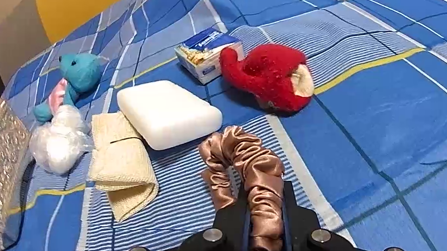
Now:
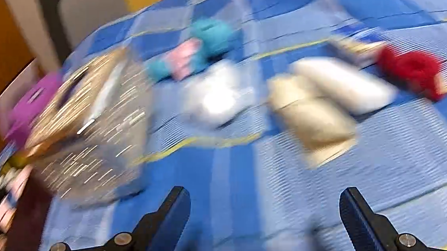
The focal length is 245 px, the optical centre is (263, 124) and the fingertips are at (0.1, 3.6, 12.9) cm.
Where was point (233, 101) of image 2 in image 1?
[71, 147]
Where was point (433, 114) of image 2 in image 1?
[274, 137]
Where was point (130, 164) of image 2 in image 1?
out of view
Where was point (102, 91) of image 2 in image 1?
out of view
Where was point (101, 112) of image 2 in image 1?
out of view
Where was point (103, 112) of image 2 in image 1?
out of view
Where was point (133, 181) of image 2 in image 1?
[3, 234]
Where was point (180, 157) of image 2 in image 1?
[38, 206]
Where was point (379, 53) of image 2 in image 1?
[220, 61]
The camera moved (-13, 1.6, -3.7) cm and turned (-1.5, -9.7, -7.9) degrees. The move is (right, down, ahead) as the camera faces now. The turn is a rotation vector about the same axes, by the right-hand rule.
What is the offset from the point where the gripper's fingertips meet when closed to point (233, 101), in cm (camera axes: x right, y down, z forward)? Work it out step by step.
Same point in image 1: (71, 147)
Lens distortion: too large to triangulate
Estimated depth ~ 25.3 cm
Right of the camera = (x - centre x) * depth / focal length = (233 - 263) * 25.3 / 245 = -3.1 cm
Down from the camera = (y - centre y) * depth / focal length = (101 - 124) * 25.3 / 245 = -2.4 cm
From the fingertips = (right, down, depth) - fingertips = (-3.1, -2.4, 25.3) - (0.1, 3.6, 12.9) = (-3.2, -6.0, 12.4) cm
If I closed now, would that point be between the fingertips? no
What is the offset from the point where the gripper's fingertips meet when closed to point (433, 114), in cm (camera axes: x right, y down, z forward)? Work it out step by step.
Same point in image 1: (274, 137)
Lens distortion: too large to triangulate
Estimated depth ~ 19.9 cm
Right of the camera ~ 16.7 cm
Down from the camera ~ -1.0 cm
From the fingertips = (right, down, depth) - fingertips = (16.7, -1.0, 19.9) - (0.1, 3.6, 12.9) = (16.6, -4.6, 7.0) cm
If I closed now, would that point be between the fingertips? no
